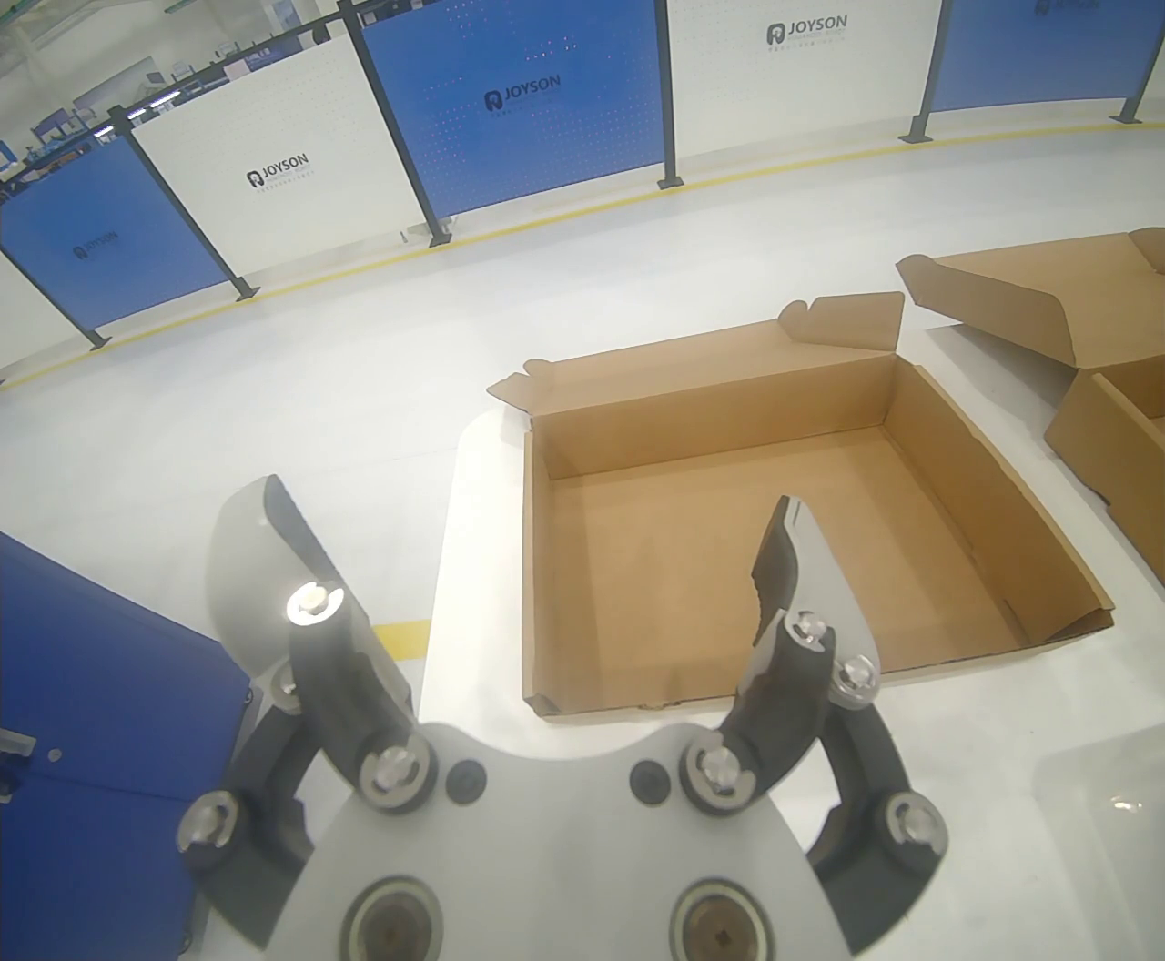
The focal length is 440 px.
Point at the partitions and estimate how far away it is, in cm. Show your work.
Position in the image: (509, 108)
Endpoints: (395, 120), (658, 53)
Size in pixels = sqrt((658 - 395)^2 + (120 - 53)^2) = 271 px
Physical size: about 144.3 cm
Distance from the camera = focal length * physical size / size in pixels = 440 * 144.3 / 271 = 234.3 cm
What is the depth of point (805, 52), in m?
2.107
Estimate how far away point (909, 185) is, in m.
2.080
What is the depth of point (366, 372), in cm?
198.4
